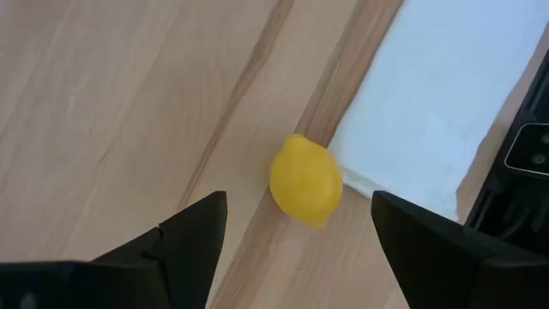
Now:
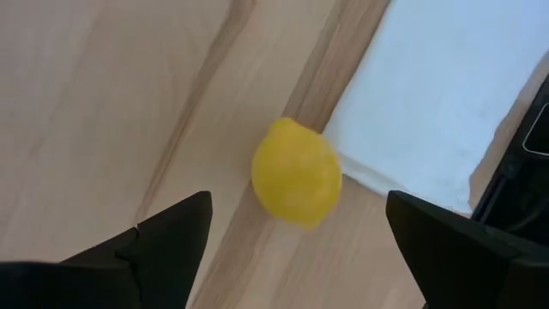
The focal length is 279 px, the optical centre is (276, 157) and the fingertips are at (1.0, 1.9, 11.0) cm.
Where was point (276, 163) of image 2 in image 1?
[289, 171]
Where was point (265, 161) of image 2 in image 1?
[280, 169]
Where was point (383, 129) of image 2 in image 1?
[377, 145]
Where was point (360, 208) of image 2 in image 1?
[360, 214]
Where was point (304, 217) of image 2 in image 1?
[312, 218]
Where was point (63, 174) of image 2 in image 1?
[120, 183]
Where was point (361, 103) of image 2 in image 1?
[359, 123]
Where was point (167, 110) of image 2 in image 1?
[202, 130]
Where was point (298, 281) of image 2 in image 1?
[307, 279]
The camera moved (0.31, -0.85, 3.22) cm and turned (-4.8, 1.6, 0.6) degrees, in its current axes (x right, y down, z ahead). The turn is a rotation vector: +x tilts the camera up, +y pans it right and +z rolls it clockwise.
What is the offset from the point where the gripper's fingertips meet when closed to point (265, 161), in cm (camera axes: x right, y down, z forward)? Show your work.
Match in image 1: (280, 169)
Lens distortion: small
Corrected for the turn = (280, 169) rotated by (4.8, -1.6, -0.6) degrees = (272, 146)
Disparity in y = 146 − 161 = -15 px
Pixels from centre = 146 − 157 = -11 px
Depth = (focal length × move down − pixels from centre × move ahead) ÷ disparity = (279 × (-0.85) − (-11) × 3.22) ÷ (-15) = (-237.15 − (-35.42)) ÷ (-15) = -201.73 ÷ (-15) = 13.4 cm
Right of the camera = (x − centre x) × depth ÷ focal length = (265 − 276) × 13.4 ÷ 279 = -0.5 cm
Down from the camera = (y − centre y) × depth ÷ focal length = (161 − 157) × 13.4 ÷ 279 = 0.2 cm
Offset = (right, down, depth) − fingertips = (-0.5, 0.2, 13.4) − (1.0, 1.9, 11.0) = (-1.5, -1.7, 2.4) cm
Would closing now pinch that exact spot? no
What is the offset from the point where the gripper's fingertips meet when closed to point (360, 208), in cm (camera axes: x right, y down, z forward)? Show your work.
Match in image 1: (360, 214)
Lens distortion: small
Corrected for the turn = (360, 214) rotated by (4.8, -1.6, -0.6) degrees = (351, 189)
Disparity in y = 189 − 208 = -19 px
Pixels from centre = 189 − 157 = 32 px
Depth = (focal length × move down − pixels from centre × move ahead) ÷ disparity = (279 × (-0.85) − 32 × 3.22) ÷ (-19) = (-237.15 − 103.04) ÷ (-19) = -340.19 ÷ (-19) = 17.9 cm
Right of the camera = (x − centre x) × depth ÷ focal length = (360 − 276) × 17.9 ÷ 279 = 5.4 cm
Down from the camera = (y − centre y) × depth ÷ focal length = (208 − 157) × 17.9 ÷ 279 = 3.3 cm
Offset = (right, down, depth) − fingertips = (5.4, 3.3, 17.9) − (1.0, 1.9, 11.0) = (4.4, 1.4, 6.9) cm
Would closing now pinch that exact spot? no
